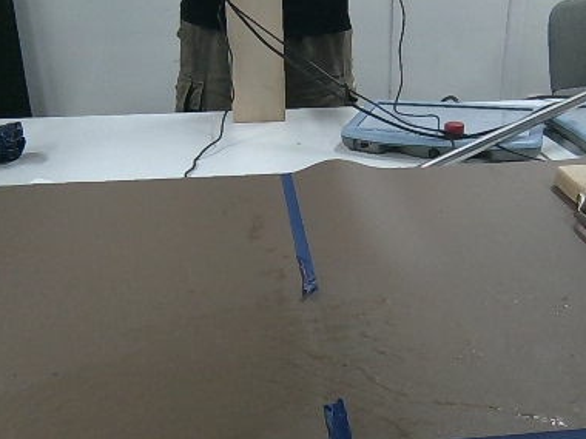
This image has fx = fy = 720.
- Estimate the distance that separates pixel (407, 319) and pixel (299, 174). In mm, please. No need to be exact.
- about 275 millimetres
- Roughly how far is pixel (500, 42) from pixel (427, 424) in the actual scene? In mm, please. No need to be exact.
- about 2450 millimetres
- Estimate the distance that separates pixel (171, 368) and pixel (549, 399). In mm, please. No need to be exact.
- about 195 millimetres
- Find the distance between pixel (299, 174) and the camera. In mm, please. No need to be exact.
- about 672 millimetres
- How far away from the viewer does pixel (549, 399) sit? In mm, please. No need to be exact.
- about 347 millimetres
- How far back from the lens is pixel (427, 424)? In mm, please. No need to be exact.
- about 332 millimetres
- Camera distance of pixel (407, 319)? In mm, please. No need to be exact.
- about 424 millimetres
